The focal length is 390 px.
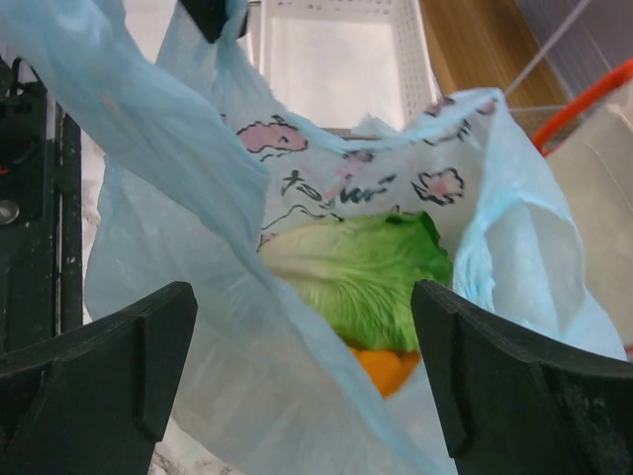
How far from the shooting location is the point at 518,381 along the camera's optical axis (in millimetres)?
73

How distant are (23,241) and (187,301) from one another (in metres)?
0.403

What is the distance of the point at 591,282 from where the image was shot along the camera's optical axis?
257 millimetres

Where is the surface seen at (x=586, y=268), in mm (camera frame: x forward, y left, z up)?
(264, -183, -20)

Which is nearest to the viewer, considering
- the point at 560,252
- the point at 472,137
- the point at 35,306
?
the point at 560,252

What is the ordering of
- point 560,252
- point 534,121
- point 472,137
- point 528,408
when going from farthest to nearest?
1. point 534,121
2. point 472,137
3. point 560,252
4. point 528,408

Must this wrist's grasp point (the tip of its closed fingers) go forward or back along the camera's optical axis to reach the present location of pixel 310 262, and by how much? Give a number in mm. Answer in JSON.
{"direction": "forward", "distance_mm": 175}

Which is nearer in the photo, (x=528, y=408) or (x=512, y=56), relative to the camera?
(x=528, y=408)

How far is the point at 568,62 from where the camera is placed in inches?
22.88

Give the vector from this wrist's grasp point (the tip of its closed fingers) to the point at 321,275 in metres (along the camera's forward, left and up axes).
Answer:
(0.171, -0.008, -0.010)

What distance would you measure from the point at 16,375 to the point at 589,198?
0.312 m

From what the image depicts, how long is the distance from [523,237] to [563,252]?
26 mm

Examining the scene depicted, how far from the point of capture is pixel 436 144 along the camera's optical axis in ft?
0.897

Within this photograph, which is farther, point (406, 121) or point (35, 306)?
point (406, 121)

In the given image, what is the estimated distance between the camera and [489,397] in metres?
0.086

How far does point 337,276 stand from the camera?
318 mm

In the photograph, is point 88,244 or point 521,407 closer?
point 521,407

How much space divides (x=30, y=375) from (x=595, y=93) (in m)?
0.379

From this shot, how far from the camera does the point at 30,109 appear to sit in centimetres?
48.6

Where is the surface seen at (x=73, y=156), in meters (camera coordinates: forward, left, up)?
(0.477, 0.305, 0.103)

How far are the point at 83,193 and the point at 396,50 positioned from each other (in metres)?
0.474

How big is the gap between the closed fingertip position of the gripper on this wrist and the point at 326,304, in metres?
0.176

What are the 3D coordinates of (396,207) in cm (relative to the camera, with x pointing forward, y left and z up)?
(32.6, -6.4, 2.7)

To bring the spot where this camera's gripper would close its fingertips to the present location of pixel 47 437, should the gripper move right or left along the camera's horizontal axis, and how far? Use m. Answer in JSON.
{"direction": "left", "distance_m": 0.043}

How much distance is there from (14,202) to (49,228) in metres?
0.053

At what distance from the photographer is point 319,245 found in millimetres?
326

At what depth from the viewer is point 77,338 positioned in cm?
8.9
